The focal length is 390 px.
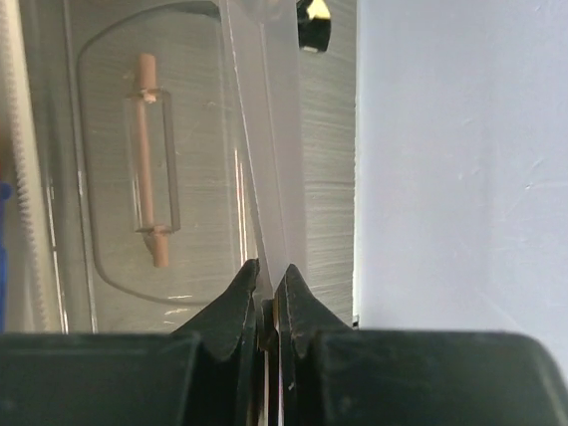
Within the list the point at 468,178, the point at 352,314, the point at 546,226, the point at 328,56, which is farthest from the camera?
the point at 352,314

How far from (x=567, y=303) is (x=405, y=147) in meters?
0.280

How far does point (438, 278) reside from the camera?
54.6cm

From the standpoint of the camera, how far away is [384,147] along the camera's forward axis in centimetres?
60.4

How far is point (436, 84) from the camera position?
543 mm

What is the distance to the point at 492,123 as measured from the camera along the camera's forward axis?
0.489 metres

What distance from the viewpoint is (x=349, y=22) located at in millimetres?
582

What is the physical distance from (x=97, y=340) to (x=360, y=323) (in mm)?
626

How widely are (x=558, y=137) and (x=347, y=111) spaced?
10.34 inches

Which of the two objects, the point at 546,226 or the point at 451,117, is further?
the point at 451,117

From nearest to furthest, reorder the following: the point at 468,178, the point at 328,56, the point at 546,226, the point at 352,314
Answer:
the point at 546,226 → the point at 468,178 → the point at 328,56 → the point at 352,314

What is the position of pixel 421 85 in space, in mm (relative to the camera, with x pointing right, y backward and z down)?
(194, -561, -181)

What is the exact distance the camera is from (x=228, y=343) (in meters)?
0.071

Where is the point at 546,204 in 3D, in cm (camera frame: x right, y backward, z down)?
(29.8, -44.7, -0.9)

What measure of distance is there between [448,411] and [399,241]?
58.6 cm

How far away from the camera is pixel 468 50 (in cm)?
51.0

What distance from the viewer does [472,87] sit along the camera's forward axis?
50.7 centimetres

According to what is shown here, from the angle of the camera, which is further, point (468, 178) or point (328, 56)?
point (328, 56)

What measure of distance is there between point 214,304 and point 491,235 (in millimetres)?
482

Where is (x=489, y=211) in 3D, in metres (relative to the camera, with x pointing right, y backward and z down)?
(0.258, -0.493, -0.002)

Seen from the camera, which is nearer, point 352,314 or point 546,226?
point 546,226

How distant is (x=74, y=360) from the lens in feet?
0.104

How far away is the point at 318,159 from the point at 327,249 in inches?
4.97
